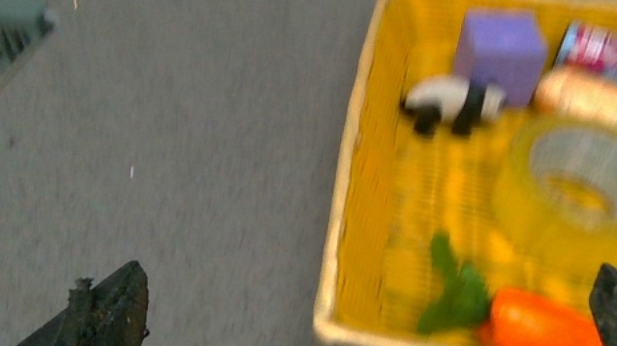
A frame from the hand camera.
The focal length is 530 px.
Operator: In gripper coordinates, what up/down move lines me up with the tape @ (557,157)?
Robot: Down: 12.0 cm
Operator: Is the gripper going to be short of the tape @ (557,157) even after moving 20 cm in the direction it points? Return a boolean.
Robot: True
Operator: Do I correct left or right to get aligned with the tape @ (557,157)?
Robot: Right
